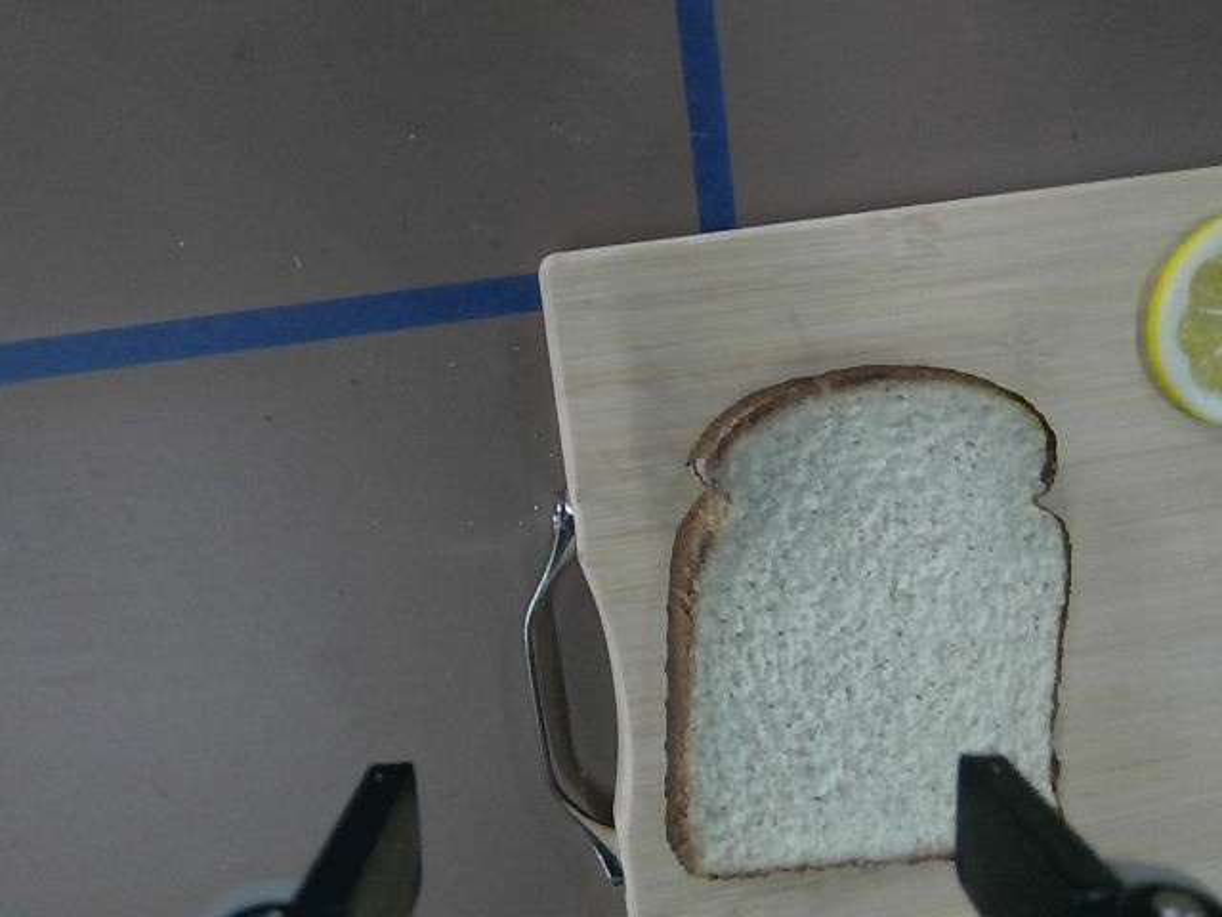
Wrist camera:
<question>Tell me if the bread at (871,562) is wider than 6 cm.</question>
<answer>yes</answer>
